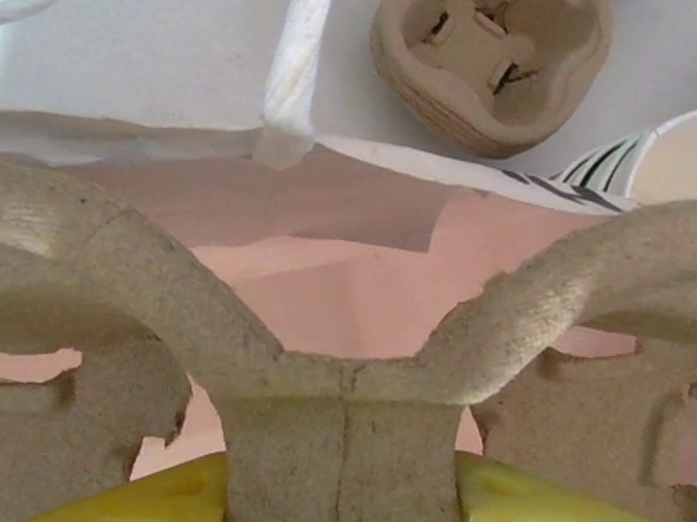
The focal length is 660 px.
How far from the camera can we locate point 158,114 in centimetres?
33.9

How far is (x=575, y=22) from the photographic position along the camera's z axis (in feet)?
1.070

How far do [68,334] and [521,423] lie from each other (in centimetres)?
6.2

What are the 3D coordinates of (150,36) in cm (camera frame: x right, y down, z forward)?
(-10.4, -11.8, 34.0)

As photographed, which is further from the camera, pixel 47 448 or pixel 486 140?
pixel 486 140

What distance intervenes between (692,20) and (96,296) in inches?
17.70

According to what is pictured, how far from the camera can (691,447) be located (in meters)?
0.101

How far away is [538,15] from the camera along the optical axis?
0.337m

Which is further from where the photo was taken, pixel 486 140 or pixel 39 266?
pixel 486 140

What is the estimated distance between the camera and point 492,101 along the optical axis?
0.348 metres

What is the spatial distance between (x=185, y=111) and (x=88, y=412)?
0.274 meters

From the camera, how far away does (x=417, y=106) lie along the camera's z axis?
31.4 cm

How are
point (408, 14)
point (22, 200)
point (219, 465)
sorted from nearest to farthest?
point (22, 200)
point (219, 465)
point (408, 14)

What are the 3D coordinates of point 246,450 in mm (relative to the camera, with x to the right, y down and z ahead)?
(-11, 20, 68)

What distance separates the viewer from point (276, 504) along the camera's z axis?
0.068 meters

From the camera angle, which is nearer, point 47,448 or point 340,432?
point 340,432

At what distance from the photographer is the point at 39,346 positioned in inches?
3.44

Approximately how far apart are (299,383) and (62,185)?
30 mm

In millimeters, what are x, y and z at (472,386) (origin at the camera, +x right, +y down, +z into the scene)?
(12, 12, 65)

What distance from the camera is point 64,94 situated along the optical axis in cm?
33.0

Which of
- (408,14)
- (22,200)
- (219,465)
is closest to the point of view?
(22,200)

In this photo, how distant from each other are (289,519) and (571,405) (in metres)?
0.045

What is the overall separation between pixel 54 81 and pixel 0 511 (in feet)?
0.942
